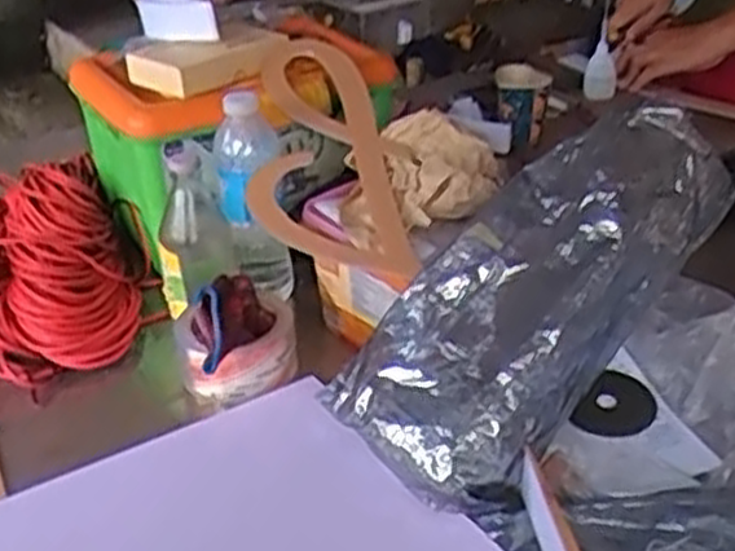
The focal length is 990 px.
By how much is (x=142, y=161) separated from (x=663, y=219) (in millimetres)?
506

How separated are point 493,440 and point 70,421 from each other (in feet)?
1.231

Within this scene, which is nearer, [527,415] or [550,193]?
[527,415]

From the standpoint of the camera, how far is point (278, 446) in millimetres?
858

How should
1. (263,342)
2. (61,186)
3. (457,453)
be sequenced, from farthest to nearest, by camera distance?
(61,186) → (263,342) → (457,453)

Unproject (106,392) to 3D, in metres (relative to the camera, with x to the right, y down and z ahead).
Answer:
(-0.237, 0.107, 0.919)

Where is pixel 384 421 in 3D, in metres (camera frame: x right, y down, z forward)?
(0.013, 0.110, 0.749)

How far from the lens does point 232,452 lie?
2.836ft

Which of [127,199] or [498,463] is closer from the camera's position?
[498,463]

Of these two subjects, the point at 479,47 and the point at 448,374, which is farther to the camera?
the point at 479,47

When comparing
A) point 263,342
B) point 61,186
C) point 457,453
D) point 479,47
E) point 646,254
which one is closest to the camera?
point 457,453

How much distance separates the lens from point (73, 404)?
88.6cm

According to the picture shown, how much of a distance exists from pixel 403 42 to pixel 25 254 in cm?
112.0

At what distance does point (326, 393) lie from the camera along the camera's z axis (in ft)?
2.783

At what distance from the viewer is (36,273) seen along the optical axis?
3.150 feet

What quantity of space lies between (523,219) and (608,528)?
0.259 m

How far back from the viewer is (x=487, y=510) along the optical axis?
72.5 cm

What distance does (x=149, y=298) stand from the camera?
3.362ft

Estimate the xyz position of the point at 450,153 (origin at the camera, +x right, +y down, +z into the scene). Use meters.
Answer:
(0.075, -0.110, 0.889)

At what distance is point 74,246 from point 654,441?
1.931 feet

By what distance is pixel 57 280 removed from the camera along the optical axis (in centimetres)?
96.7

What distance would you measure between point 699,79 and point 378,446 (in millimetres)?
1029

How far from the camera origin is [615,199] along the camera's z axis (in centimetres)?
76.4
